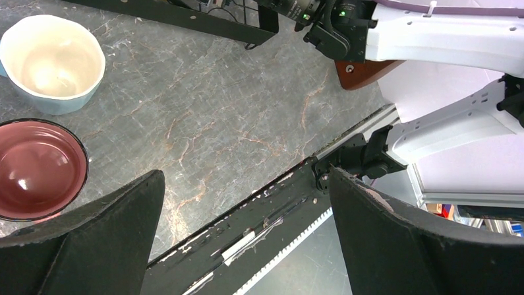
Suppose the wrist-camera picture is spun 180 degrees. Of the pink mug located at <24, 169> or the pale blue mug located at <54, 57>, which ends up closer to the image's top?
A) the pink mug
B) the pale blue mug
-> A)
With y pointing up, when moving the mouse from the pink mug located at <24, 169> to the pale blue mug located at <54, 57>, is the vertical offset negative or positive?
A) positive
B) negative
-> A)
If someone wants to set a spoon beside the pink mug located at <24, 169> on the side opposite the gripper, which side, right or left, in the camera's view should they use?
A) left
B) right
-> A)
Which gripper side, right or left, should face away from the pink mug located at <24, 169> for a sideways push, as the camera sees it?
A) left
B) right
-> B)
